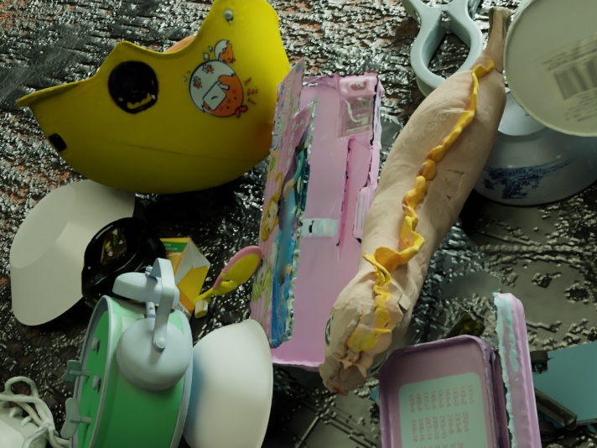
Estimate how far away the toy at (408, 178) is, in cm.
49.5
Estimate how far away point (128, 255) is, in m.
0.620
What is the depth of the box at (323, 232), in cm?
55.9
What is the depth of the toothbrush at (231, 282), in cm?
59.8
